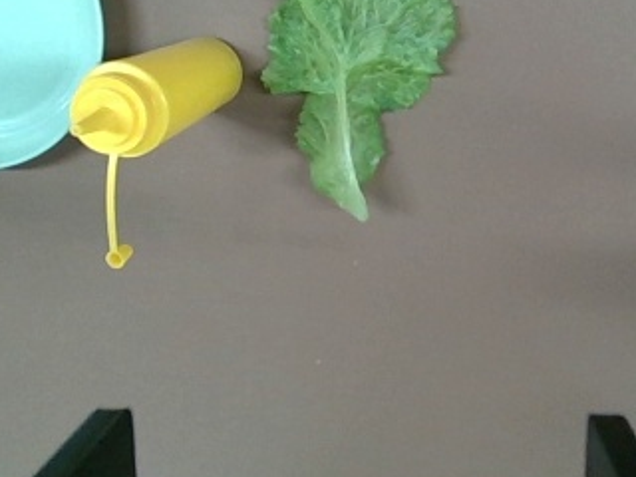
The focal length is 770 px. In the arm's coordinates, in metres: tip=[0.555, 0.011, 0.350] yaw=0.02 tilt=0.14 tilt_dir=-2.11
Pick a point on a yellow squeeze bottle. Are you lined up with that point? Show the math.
Yellow squeeze bottle: pixel (138, 100)
Where the gripper would land: (435, 120)
Offset right in the picture: about -0.133 m
Offset up in the picture: about 0.037 m
Picture right, in the arm's axes = (cos(yaw), sin(yaw)) = (cos(0.02), sin(0.02)) = (1.000, 0.020)
Picture up, in the arm's axes = (-sin(yaw), cos(yaw)) = (-0.020, 1.000)
Move = offset right * picture right + offset up * picture up = -0.133 * (1.000, 0.020) + 0.037 * (-0.020, 1.000) = (-0.134, 0.034) m
Goal = tip + move = (0.555, 0.011) + (-0.134, 0.034) = (0.421, 0.045) m
Distance to move = sqrt((-0.134)^2 + 0.034^2) = 0.138 m
Lined up (within 0.02 m)? 0.138 >= 0.02, so no
